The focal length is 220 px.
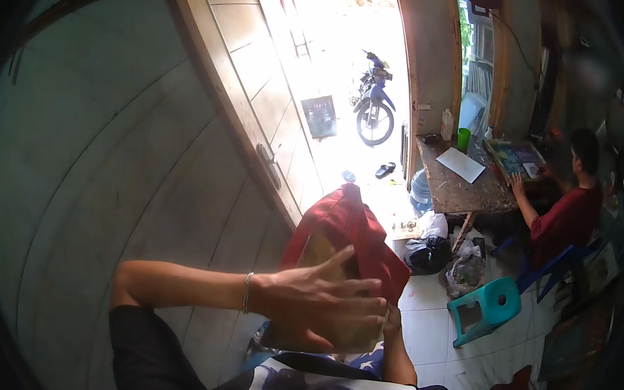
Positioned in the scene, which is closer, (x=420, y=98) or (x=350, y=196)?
(x=350, y=196)

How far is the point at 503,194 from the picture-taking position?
3.058 feet

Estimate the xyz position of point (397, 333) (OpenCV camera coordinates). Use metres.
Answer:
(0.249, 0.406, 0.505)

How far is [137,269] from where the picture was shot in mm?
220

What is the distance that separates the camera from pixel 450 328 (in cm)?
107.4

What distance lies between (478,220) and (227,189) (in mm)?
1858

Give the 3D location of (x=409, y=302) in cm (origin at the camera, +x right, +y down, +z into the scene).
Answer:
(68.1, 75.4, 127.6)

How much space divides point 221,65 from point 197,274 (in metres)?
0.650

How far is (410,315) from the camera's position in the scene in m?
1.225

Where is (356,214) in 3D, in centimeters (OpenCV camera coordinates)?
(6.6, 2.9, 31.8)

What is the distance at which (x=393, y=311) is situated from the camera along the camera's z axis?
519 millimetres

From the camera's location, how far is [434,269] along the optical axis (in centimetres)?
131.5

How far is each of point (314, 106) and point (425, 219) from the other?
2.258 meters

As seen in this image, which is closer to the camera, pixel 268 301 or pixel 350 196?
pixel 268 301

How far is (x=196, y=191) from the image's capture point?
75.4cm

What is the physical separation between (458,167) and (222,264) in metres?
1.453

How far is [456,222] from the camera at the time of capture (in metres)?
1.593

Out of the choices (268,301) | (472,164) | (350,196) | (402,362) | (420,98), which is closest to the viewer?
(268,301)

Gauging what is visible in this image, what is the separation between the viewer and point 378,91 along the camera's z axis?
2.583 meters

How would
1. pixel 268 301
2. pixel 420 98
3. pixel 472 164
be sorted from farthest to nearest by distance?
pixel 420 98 > pixel 472 164 > pixel 268 301

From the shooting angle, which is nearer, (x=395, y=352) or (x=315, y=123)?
(x=395, y=352)

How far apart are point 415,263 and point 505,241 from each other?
2.584 feet

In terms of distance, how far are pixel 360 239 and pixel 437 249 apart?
4.447ft
